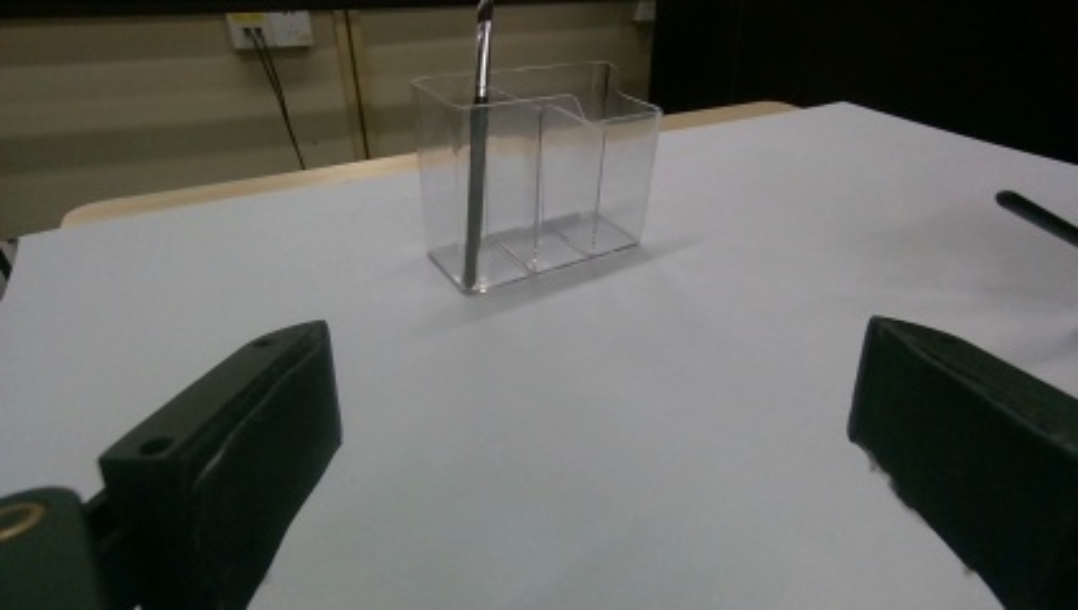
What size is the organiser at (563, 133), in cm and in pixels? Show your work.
Physical span ≈ 13.1 cm
Edge pixels: (423, 186), (651, 166)
Apparent span = √((651 − 423)² + (186 − 166)²) = 229 px
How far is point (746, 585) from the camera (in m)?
0.171
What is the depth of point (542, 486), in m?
0.199
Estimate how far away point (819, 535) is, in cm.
18.7
